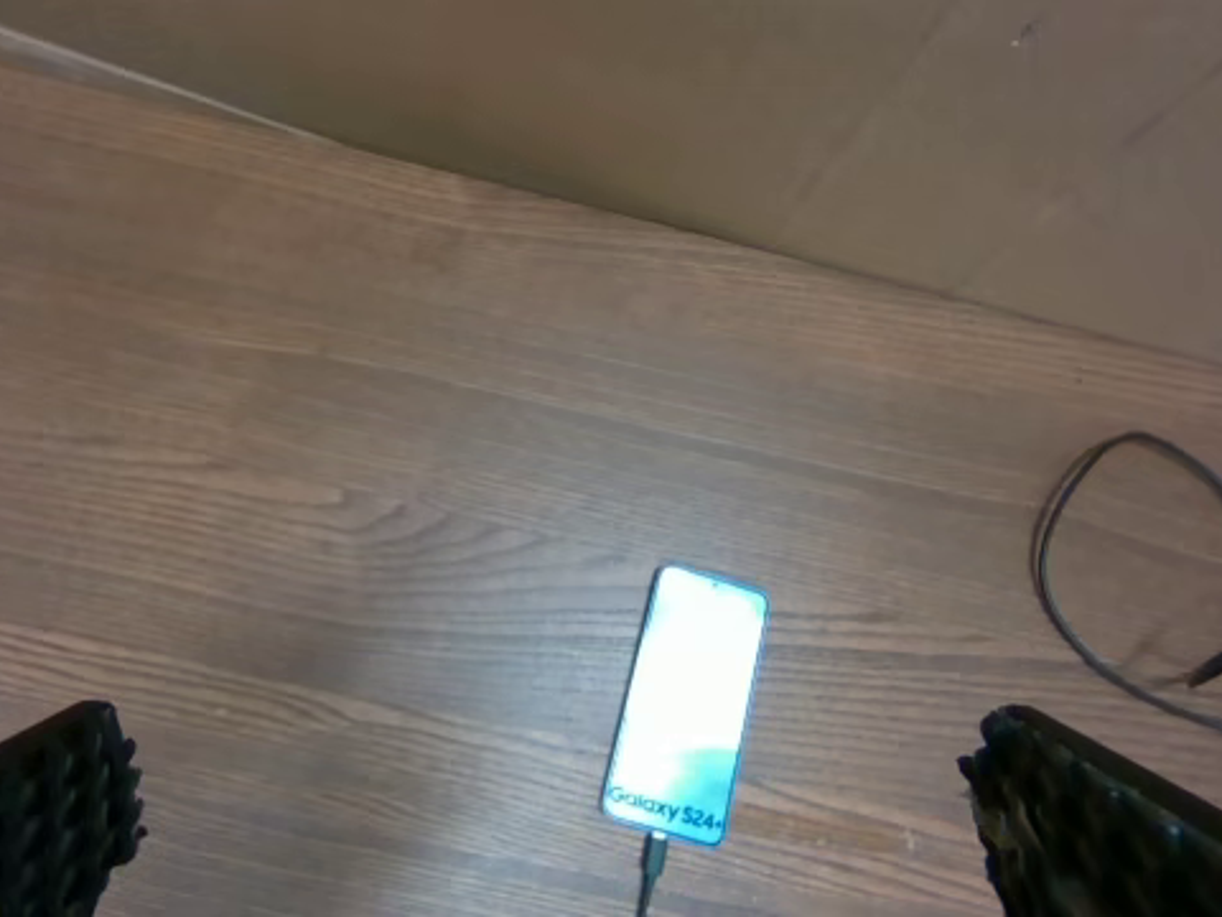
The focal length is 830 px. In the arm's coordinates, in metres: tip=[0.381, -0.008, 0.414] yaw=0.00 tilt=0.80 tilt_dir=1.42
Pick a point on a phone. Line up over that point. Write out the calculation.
Phone: at (681, 724)
Where the gripper would land: (418, 742)
Offset right in the image ≈ 0.158 m
Offset up in the image ≈ 0.012 m
Image right, in the arm's axes = (cos(yaw), sin(yaw)) = (cos(0.00), sin(0.00)) = (1.000, 0.000)
Image up, in the arm's axes = (-sin(yaw), cos(yaw)) = (0.000, 1.000)
Move = offset right × image right + offset up × image up = 0.158 × (1.000, 0.000) + 0.012 × (0.000, 1.000) = (0.158, 0.012) m
New position = tip + move = (0.381, -0.008) + (0.158, 0.012) = (0.539, 0.004) m
Distance to move = √(0.158² + 0.012²) = 0.158 m
Lined up before the move (within 0.02 m)? 0.158 ≥ 0.02, so no
